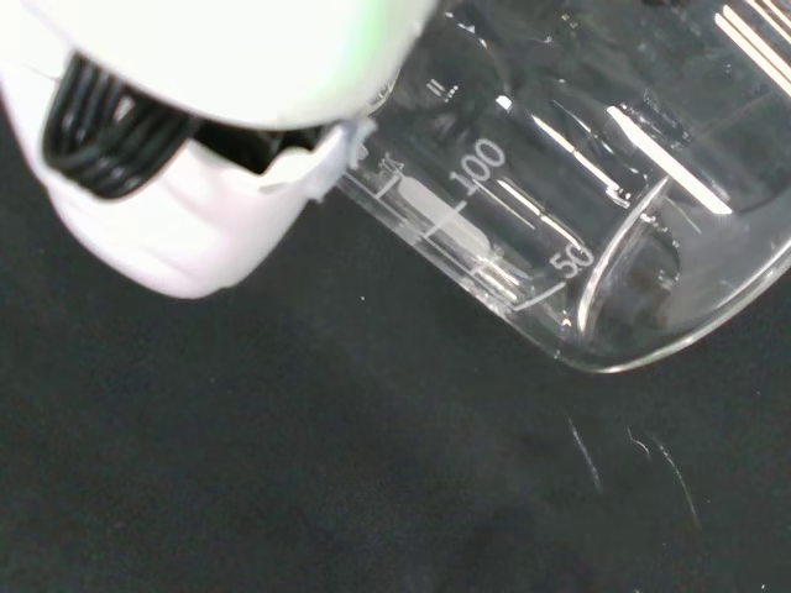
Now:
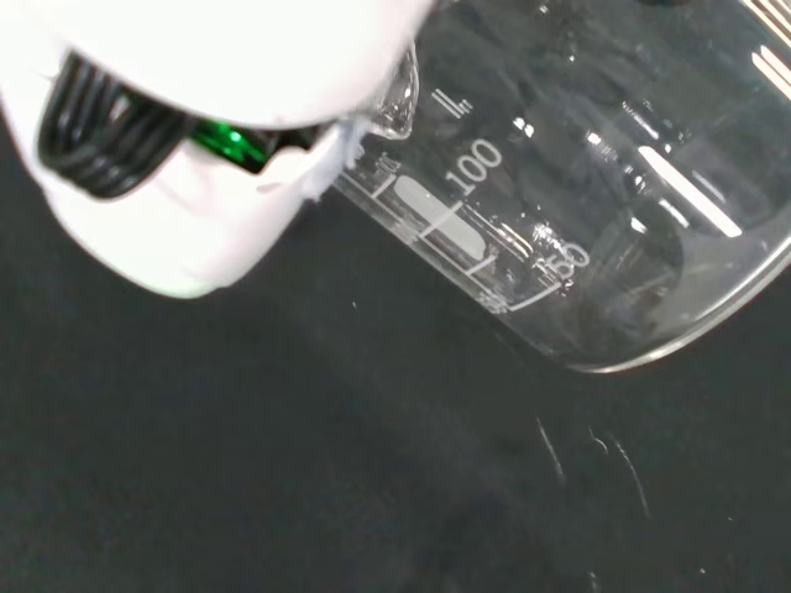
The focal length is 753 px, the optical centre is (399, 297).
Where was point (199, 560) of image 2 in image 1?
[195, 574]
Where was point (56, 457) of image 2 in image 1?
[40, 462]
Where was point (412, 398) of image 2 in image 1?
[427, 396]
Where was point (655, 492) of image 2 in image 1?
[706, 499]
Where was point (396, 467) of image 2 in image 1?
[411, 472]
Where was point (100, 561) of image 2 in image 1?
[88, 574]
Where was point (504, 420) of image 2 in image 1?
[531, 420]
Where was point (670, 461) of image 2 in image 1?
[721, 465]
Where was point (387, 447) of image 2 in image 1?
[401, 450]
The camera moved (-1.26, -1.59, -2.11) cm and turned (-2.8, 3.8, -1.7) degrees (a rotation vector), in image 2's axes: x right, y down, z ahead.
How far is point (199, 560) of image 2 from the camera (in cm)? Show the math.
In image 1: (195, 574)
Lens distortion: small
Without the rotation = (195, 574) rotated by (2.8, -3.8, 1.7) degrees = (137, 531)
Parallax in x = 137 − 199 = -62 px
Pixels from centre = 137 − 399 = -262 px
Depth = (focal length × move right − pixels from centre × move ahead) / parallax = (753 × (-1.26) − (-262) × (-2.11)) / (-62) = (-948.78 − 552.82) / (-62) = -1501.6 / (-62) = 24.2 cm
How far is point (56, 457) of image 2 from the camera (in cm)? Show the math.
In image 1: (40, 462)
Lens distortion: small
Without the rotation = (40, 462) rotated by (2.8, -3.8, 1.7) degrees = (-24, 417)
Parallax in x = -24 − 56 = -80 px
Pixels from centre = -24 − 399 = -423 px
Depth = (focal length × move right − pixels from centre × move ahead) / parallax = (753 × (-1.26) − (-423) × (-2.11)) / (-80) = (-948.78 − 892.53) / (-80) = -1841.31 / (-80) = 23.0 cm
